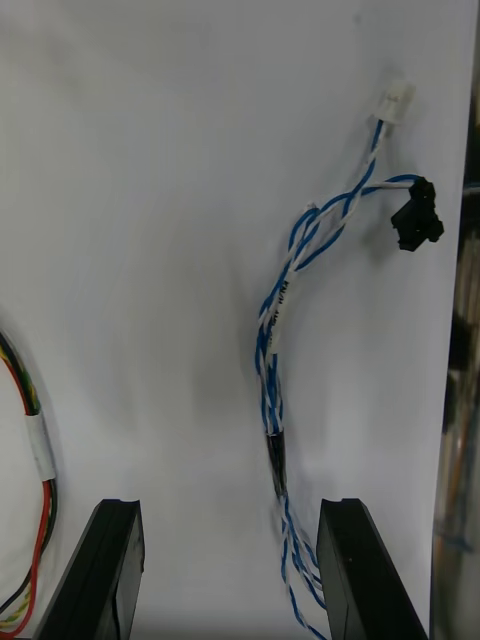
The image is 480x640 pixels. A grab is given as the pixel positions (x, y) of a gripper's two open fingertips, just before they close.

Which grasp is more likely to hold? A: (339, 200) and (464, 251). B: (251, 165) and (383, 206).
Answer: A

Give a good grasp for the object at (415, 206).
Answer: [[335, 245], [472, 181]]

